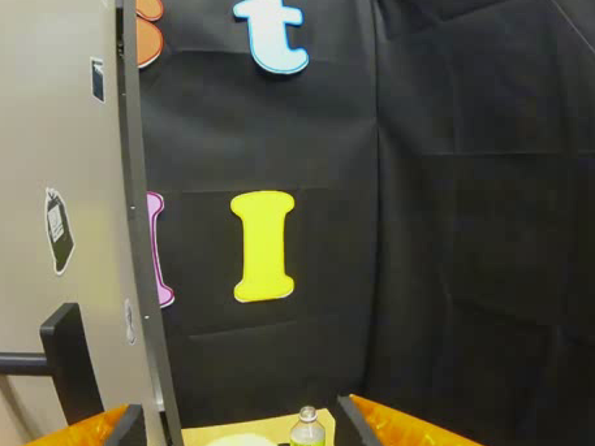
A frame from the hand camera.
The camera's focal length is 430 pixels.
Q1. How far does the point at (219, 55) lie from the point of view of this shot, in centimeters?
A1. 99.2 centimeters.

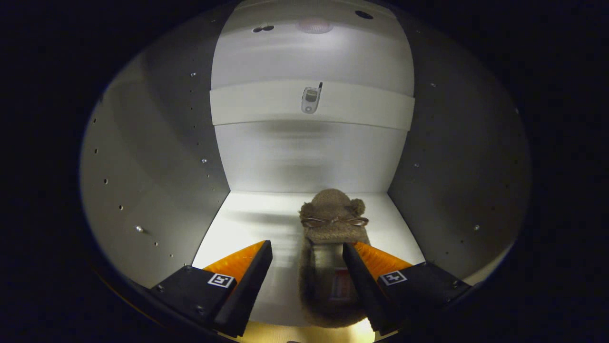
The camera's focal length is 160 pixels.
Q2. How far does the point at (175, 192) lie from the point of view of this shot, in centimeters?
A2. 13.9 centimeters.

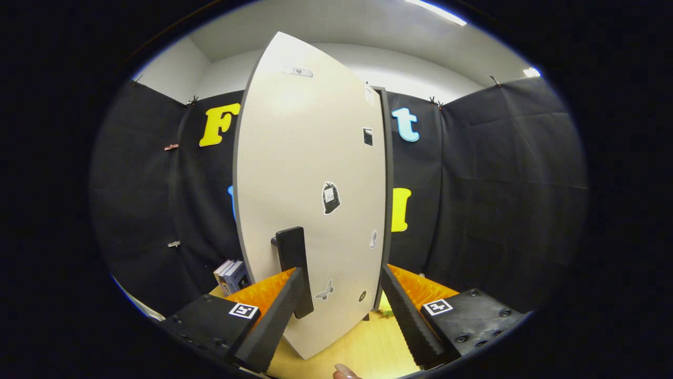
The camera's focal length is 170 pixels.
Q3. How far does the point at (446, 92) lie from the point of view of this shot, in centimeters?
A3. 104.5 centimeters.

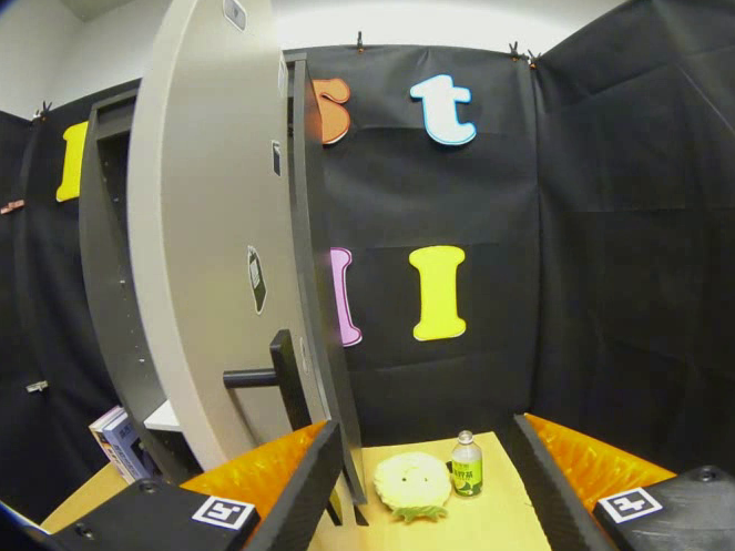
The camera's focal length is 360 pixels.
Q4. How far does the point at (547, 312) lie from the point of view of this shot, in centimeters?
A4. 106.8 centimeters.

